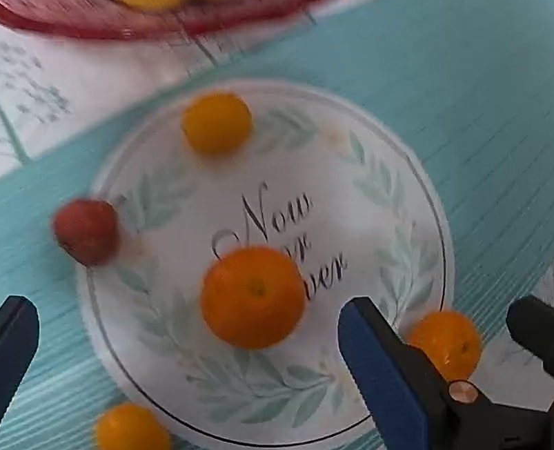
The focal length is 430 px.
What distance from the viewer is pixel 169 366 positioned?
0.188m

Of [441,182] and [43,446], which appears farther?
[441,182]

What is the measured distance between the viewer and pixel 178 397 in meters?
0.185

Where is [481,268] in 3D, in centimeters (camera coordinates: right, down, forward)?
(12.5, 2.8, 23.6)

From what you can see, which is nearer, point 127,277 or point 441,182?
point 127,277

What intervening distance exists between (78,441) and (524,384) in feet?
0.833

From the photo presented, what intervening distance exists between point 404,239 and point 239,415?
0.413ft

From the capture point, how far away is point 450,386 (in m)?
0.081

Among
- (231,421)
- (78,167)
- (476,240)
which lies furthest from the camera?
(476,240)

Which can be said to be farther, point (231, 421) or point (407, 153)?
point (407, 153)

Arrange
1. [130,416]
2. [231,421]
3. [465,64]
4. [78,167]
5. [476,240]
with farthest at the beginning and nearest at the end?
[465,64] > [476,240] > [78,167] > [231,421] > [130,416]

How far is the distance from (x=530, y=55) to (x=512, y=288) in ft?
0.697

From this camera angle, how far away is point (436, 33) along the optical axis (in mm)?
289

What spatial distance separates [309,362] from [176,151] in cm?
12.9

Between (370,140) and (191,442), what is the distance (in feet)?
0.623

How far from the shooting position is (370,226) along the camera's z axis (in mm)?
229

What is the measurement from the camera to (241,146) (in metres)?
0.229

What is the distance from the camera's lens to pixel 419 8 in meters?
0.295

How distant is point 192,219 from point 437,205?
143 millimetres

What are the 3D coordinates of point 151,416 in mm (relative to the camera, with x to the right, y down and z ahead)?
(-50, 84, 165)

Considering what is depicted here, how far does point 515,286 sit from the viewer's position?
0.779 feet

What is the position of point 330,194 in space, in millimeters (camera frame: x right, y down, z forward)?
(30, -16, 231)

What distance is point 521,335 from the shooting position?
12.9 cm
